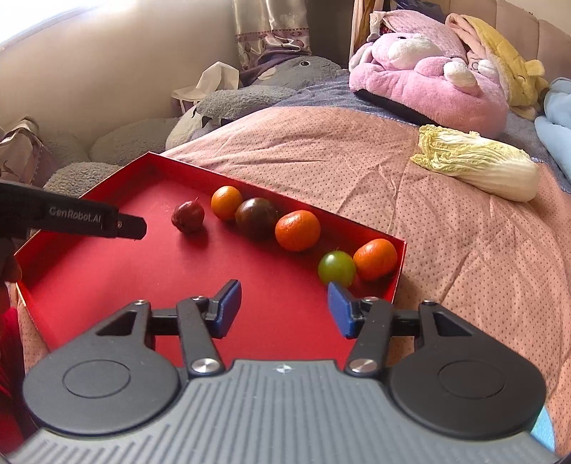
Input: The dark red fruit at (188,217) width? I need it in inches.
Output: Looks like 1.3 in.
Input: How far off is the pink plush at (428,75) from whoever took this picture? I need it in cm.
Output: I'd say 39.8 cm.
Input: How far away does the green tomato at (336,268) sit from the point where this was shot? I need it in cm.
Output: That's 20.5 cm.
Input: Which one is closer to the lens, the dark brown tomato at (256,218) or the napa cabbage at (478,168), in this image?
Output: It looks like the dark brown tomato is nearer.
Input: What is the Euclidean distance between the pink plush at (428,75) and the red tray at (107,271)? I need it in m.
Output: Roughly 0.584 m.
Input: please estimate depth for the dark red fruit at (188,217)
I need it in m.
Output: It's 0.243 m away.
